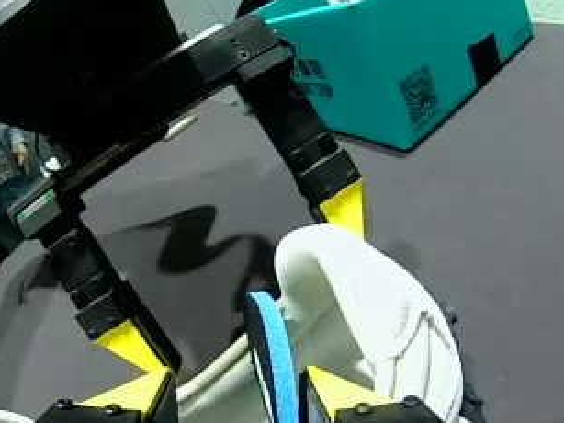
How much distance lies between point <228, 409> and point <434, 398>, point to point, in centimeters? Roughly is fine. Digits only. 8
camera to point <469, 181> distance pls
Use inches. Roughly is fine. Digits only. 11
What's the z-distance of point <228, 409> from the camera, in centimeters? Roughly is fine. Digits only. 14
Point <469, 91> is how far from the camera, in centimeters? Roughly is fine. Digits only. 36
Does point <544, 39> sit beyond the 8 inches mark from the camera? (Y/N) Y
